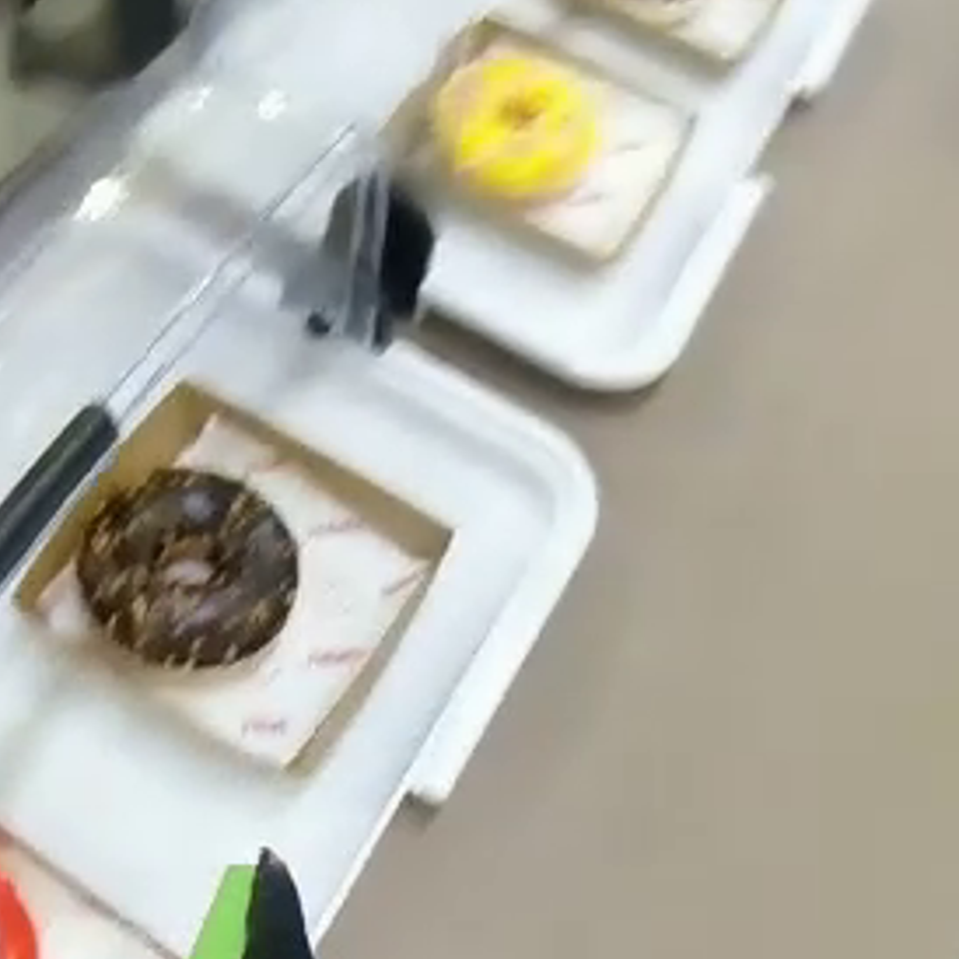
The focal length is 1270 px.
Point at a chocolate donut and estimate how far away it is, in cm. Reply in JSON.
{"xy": [183, 568], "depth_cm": 50.8}
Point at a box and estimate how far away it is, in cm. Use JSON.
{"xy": [372, 551], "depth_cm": 55.6}
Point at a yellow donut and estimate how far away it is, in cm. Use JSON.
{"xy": [519, 120], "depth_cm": 66.7}
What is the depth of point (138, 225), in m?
0.42
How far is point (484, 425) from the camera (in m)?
0.58
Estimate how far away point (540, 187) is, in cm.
65.6
